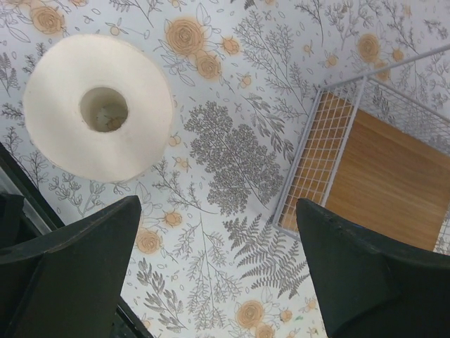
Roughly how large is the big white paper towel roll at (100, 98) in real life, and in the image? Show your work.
Physical span ≈ 10.6 cm
Edges: (77, 175), (119, 40)
Span in the image = sqrt((119 - 77)^2 + (175 - 40)^2) = 141 px
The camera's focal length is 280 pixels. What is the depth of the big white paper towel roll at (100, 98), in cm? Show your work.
Depth = focal length * physical span / span in the image = 280 * 10.6 / 141 = 21.0 cm
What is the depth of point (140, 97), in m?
0.214
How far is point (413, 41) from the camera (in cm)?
41.6
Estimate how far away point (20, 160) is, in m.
0.282
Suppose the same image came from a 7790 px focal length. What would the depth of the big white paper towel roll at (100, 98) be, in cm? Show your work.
Depth = focal length * physical span / span in the image = 7790 * 10.6 / 141 = 585.6 cm
